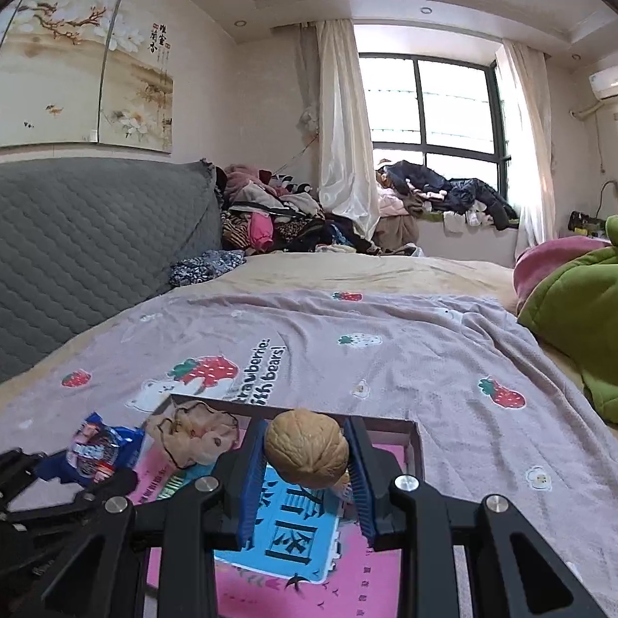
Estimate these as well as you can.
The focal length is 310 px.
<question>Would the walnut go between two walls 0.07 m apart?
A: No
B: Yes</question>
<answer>B: Yes</answer>
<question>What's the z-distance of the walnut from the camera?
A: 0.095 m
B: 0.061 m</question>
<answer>A: 0.095 m</answer>
